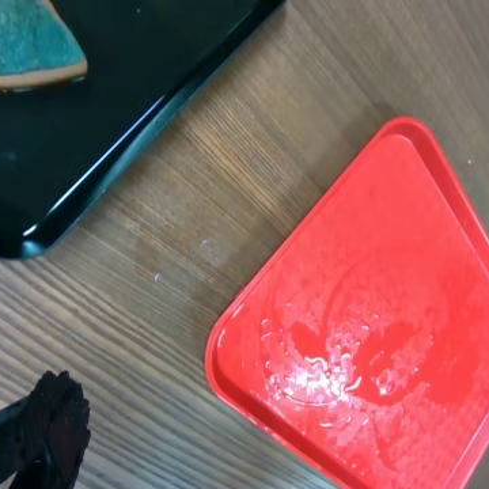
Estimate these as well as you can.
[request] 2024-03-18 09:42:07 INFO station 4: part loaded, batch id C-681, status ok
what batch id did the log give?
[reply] C-681
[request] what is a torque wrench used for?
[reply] it's used to tighten a bolt or nut to a set amount of torque.
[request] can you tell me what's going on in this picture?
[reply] it's a view down at a wood-grain table with a wet red tray, part of a black tray holding a teal piece with a tan edge, and a black gripper tip in the corner.
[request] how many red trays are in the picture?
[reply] there is one red tray.
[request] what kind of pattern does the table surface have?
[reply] streaky wood grain
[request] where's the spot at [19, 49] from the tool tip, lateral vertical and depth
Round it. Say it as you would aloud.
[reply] Left by six inches / up by three inches / forward by seven inches
